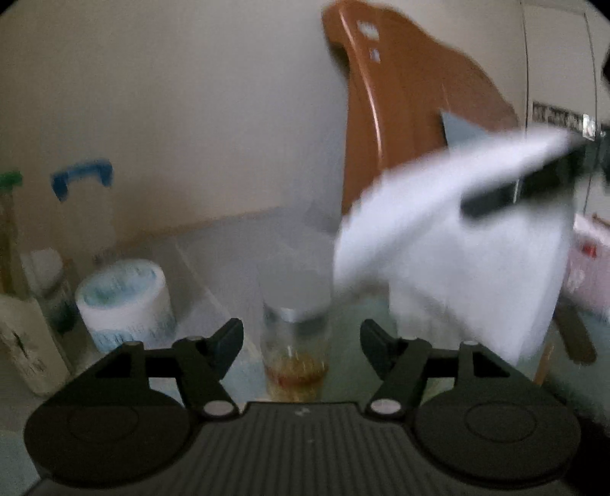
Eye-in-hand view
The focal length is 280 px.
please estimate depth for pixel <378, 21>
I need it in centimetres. 46.5
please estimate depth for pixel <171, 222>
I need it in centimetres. 47.5
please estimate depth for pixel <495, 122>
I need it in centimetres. 92.5
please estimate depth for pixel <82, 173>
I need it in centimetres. 21.5
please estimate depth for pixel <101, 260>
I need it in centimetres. 26.2
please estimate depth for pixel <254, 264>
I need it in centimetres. 39.1
